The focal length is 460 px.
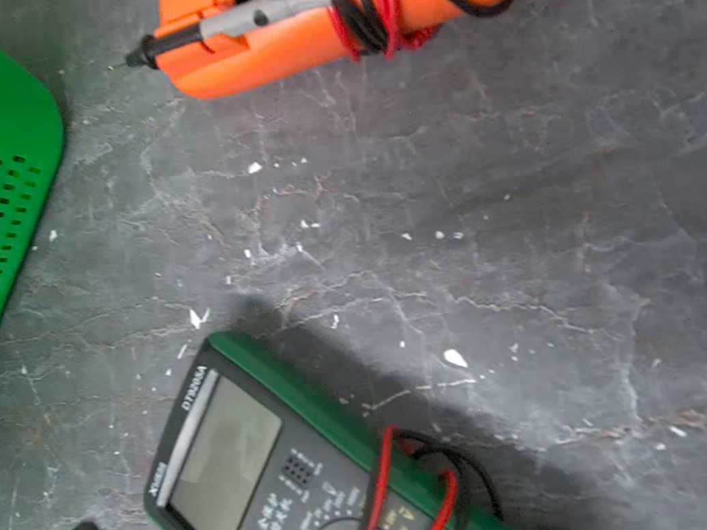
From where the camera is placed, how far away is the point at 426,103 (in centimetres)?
19.5

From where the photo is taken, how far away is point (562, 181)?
17.7cm

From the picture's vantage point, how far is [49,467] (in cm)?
25.0

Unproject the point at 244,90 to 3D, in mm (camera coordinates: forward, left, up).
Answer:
(213, 52, 75)

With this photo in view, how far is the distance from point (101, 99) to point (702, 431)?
0.308m

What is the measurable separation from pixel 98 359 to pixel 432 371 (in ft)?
0.593

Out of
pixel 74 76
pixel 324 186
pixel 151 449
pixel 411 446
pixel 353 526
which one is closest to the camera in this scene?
pixel 353 526

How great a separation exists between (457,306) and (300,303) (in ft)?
0.227

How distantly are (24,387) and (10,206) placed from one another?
102 mm

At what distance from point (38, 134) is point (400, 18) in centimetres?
19.6

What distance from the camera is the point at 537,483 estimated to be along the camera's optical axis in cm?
17.2

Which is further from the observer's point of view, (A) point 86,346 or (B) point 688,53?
(A) point 86,346

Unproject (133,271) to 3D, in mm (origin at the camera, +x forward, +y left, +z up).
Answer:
(239, 118, -3)

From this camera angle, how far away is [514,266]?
180mm

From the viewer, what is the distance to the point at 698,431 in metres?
0.158

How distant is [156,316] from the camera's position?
23.3 centimetres

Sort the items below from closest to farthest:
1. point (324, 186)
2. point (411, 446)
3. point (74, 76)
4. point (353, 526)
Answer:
point (353, 526) → point (411, 446) → point (324, 186) → point (74, 76)

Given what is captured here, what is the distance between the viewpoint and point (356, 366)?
197 mm

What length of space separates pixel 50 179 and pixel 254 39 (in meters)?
0.154

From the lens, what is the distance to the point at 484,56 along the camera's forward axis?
0.619 feet

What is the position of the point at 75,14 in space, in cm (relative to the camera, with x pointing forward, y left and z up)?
(26.5, 16.4, 13.7)

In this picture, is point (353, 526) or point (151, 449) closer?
point (353, 526)

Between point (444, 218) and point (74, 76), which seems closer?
point (444, 218)
